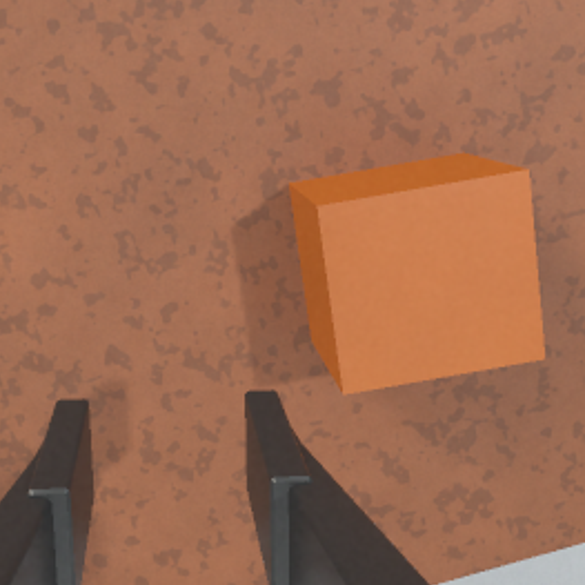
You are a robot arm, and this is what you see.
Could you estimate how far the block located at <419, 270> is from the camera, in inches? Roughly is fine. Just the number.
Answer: 6
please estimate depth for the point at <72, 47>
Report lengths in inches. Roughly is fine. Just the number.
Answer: 6
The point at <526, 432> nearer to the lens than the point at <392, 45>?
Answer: No.
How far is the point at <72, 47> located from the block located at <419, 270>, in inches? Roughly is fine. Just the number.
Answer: 4
